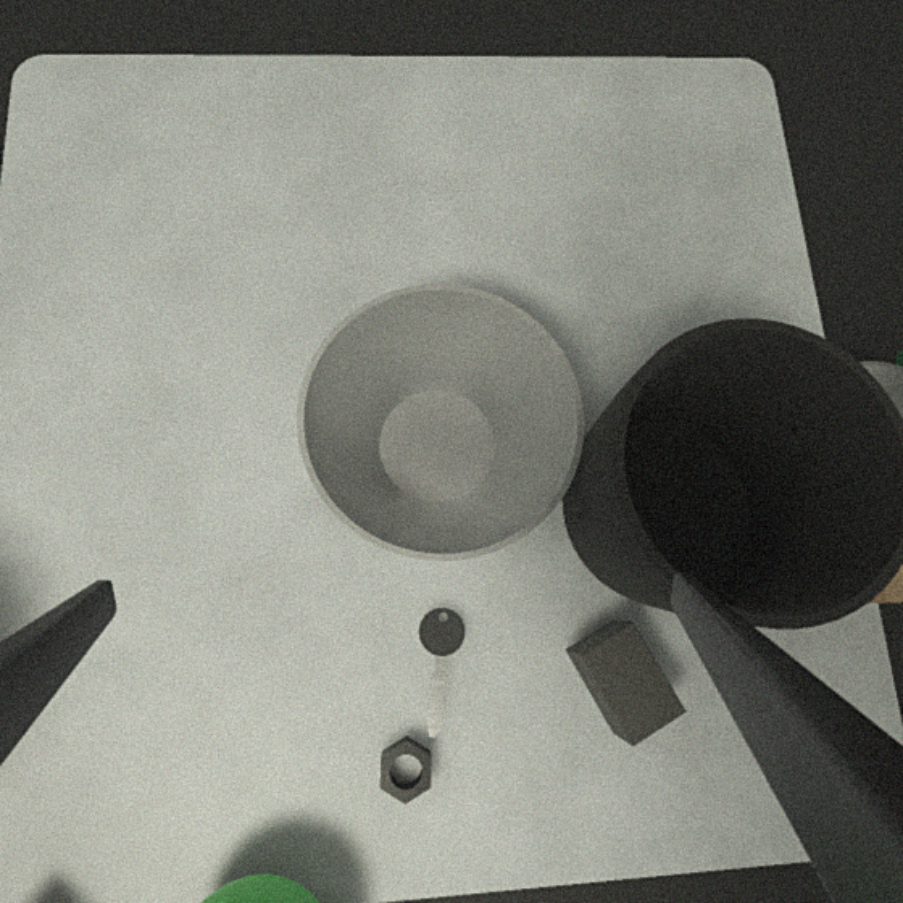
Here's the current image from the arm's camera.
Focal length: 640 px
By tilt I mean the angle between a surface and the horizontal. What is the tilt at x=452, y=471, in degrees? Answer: roughly 0 deg
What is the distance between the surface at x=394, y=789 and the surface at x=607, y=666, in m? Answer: roughly 0.092 m
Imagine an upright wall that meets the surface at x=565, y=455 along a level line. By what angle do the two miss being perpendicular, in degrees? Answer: roughly 70 deg
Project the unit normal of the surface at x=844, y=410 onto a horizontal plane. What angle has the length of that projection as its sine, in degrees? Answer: roughly 88 deg
